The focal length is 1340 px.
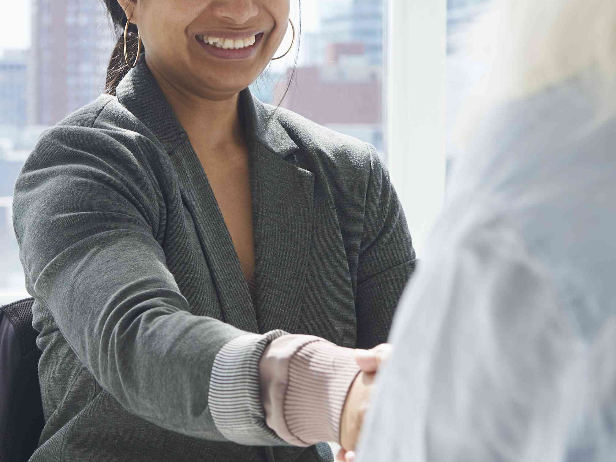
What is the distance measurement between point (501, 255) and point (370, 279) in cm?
88

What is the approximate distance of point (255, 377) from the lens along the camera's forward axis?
3.10ft

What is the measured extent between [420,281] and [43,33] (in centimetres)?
179

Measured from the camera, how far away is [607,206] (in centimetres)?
59

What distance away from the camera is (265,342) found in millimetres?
961

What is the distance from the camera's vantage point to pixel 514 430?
598mm

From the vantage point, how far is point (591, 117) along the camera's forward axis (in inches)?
24.3

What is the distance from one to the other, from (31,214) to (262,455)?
33 centimetres

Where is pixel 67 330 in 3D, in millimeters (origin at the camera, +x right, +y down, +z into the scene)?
(-203, 85, 1123)

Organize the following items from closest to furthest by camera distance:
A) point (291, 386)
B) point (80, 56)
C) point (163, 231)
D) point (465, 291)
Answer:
point (465, 291) → point (291, 386) → point (163, 231) → point (80, 56)

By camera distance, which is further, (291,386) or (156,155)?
(156,155)

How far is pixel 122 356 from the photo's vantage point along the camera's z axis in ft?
3.41

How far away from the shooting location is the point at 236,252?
1371mm

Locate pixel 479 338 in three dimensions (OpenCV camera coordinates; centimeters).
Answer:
(7, 5, 60)

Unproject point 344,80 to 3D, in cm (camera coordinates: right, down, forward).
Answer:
(6, -27, 247)

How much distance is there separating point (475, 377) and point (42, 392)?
841 mm

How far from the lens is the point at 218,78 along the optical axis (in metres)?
1.44

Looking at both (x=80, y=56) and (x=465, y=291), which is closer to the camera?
(x=465, y=291)

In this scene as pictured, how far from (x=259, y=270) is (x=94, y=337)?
33 cm

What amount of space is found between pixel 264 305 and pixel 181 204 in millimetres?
133

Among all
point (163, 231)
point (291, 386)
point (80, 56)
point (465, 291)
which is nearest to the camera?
point (465, 291)

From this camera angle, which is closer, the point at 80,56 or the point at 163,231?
the point at 163,231

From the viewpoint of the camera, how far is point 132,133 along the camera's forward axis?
1333 mm
